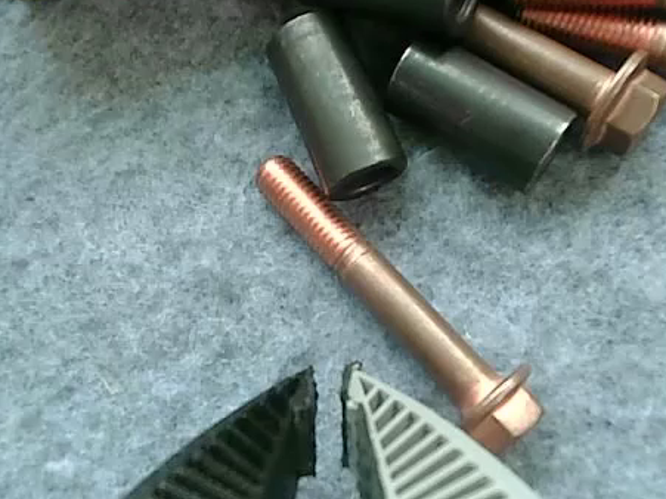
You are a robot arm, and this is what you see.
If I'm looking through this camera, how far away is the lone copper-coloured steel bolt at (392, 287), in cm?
12.9 centimeters
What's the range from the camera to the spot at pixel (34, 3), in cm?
16.6 centimeters
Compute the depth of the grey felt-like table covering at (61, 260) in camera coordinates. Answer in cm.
15.4 centimeters
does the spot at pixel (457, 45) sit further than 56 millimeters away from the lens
yep
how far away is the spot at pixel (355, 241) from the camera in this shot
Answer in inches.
5.2 inches
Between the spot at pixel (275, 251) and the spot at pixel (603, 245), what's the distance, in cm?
6.7 centimeters
